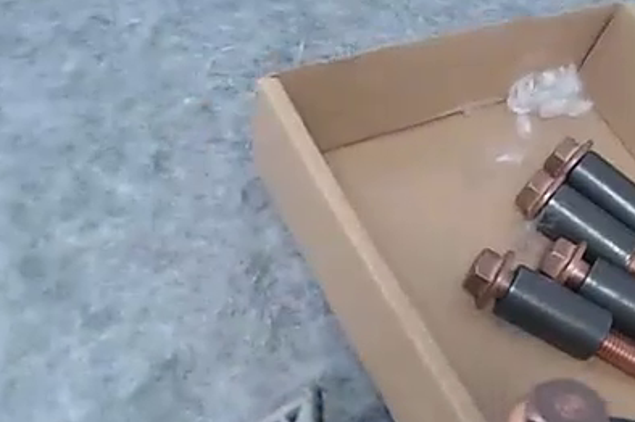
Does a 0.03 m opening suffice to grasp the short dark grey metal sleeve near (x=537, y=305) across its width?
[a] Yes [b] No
a
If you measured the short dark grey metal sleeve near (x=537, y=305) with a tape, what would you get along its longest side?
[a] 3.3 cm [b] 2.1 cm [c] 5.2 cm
a
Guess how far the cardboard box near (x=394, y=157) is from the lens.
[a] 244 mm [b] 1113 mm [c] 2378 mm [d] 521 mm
a
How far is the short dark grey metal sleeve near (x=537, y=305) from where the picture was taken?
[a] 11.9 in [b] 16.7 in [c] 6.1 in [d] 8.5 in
d
